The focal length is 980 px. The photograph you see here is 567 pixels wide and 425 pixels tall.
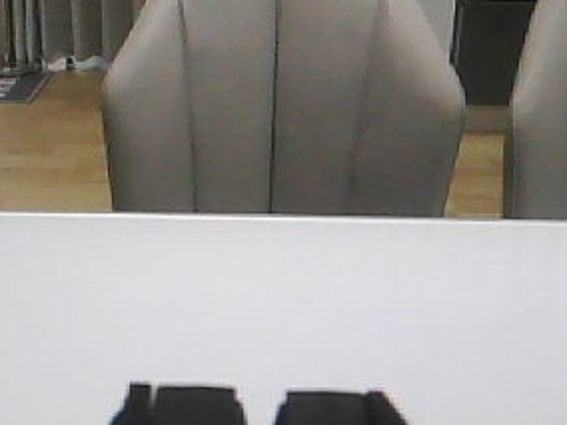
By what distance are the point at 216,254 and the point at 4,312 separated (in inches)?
7.66

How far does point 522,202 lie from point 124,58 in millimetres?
565

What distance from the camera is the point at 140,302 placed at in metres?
0.775

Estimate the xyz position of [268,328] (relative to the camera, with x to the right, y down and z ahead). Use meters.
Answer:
(-0.011, 0.088, 0.745)

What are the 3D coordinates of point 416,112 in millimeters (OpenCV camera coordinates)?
(179, -135, 1326)

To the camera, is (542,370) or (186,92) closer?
(542,370)

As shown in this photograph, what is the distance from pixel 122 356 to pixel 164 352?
0.030 m

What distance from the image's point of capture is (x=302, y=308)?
77.6 cm

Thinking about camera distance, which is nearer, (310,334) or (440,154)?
(310,334)

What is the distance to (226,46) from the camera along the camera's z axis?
4.520 ft

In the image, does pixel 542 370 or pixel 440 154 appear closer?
pixel 542 370

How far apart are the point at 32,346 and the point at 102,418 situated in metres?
0.104

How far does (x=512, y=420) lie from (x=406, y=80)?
751mm

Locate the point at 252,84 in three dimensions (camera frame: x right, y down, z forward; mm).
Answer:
(-44, -183, 1398)

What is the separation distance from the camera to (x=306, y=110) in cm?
140.4

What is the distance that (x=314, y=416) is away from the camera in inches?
4.20

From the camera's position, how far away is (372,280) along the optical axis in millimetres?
824

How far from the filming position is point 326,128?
55.12 inches

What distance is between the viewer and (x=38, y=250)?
85.1 centimetres

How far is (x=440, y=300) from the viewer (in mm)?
796

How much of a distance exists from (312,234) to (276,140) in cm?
53.6
